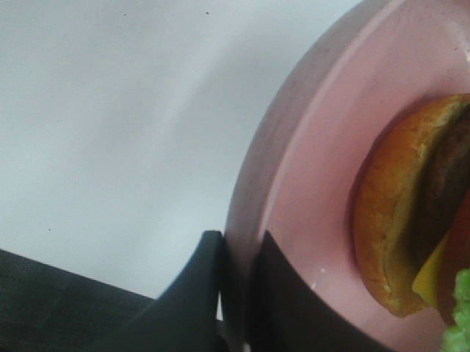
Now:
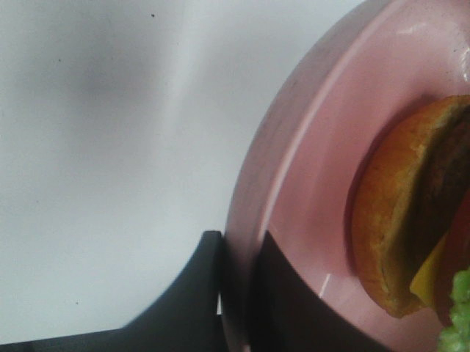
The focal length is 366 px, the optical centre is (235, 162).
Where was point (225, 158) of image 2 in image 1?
[219, 149]
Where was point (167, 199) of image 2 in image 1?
[160, 163]
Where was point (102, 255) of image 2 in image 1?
[89, 190]
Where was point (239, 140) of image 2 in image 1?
[235, 138]
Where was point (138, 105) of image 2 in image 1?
[162, 75]
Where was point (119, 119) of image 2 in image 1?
[143, 80]
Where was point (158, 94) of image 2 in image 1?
[181, 73]
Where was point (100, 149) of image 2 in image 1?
[121, 98]
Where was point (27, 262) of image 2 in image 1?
[26, 170]
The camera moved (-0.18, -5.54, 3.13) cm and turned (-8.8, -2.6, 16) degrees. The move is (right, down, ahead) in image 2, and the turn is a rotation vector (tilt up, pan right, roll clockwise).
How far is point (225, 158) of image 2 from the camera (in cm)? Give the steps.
In image 1: (219, 149)
Lens distortion: small
Without the rotation = (219, 149) rotated by (8.8, 2.6, -16) degrees = (224, 95)
Parallax in y = 95 − 158 = -63 px
Pixels from centre = 95 − 162 = -67 px
Depth = (focal length × move down − pixels from centre × move ahead) ÷ parallax = (366 × (-5.54) − (-67) × 3.13) ÷ (-63) = (-2027.64 − (-209.71)) ÷ (-63) = -1817.93 ÷ (-63) = 28.9 cm
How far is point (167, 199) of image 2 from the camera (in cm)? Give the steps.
In image 1: (160, 163)
Lens distortion: small
Without the rotation = (160, 163) rotated by (8.8, 2.6, -16) degrees = (172, 126)
Parallax in y = 126 − 199 = -73 px
Pixels from centre = 126 − 162 = -36 px
Depth = (focal length × move down − pixels from centre × move ahead) ÷ parallax = (366 × (-5.54) − (-36) × 3.13) ÷ (-73) = (-2027.64 − (-112.68)) ÷ (-73) = -1914.96 ÷ (-73) = 26.2 cm
